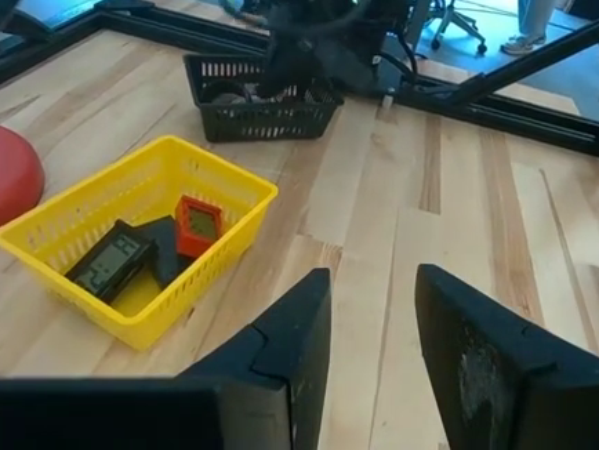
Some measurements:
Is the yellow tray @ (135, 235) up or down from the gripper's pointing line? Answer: down
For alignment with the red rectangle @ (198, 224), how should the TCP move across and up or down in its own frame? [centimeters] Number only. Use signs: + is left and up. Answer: 12.0, -7.7
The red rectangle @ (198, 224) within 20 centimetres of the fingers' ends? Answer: no
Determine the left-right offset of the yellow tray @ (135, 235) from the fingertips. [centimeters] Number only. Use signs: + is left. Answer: 15.6
